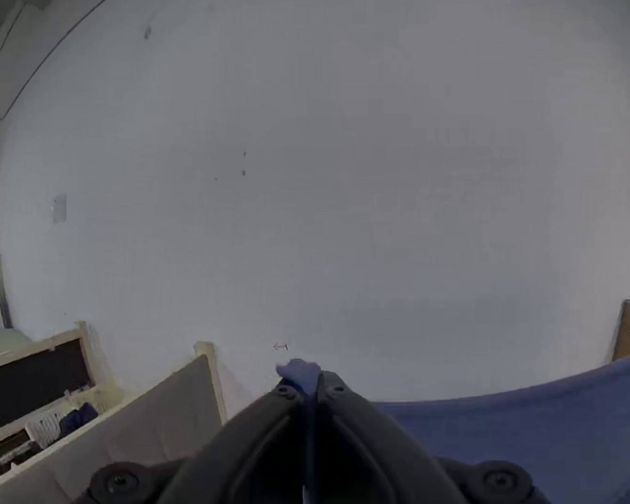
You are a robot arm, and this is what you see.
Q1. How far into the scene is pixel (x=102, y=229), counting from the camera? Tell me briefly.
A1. Looking through the camera, pixel (x=102, y=229) is about 962 mm away.

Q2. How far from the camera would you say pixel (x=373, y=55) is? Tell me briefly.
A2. Pixel (x=373, y=55) is at a depth of 662 mm.

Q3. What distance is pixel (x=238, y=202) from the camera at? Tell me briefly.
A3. Measured from the camera, pixel (x=238, y=202) is 799 mm away.

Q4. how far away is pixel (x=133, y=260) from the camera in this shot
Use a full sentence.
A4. The distance from the camera to pixel (x=133, y=260) comes out to 922 mm.

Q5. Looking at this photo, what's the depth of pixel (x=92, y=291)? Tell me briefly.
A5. Along the camera's viewing axis, pixel (x=92, y=291) is 1013 mm out.

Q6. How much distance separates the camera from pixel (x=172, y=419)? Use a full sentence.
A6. As far as I can tell, pixel (x=172, y=419) is 586 mm from the camera.

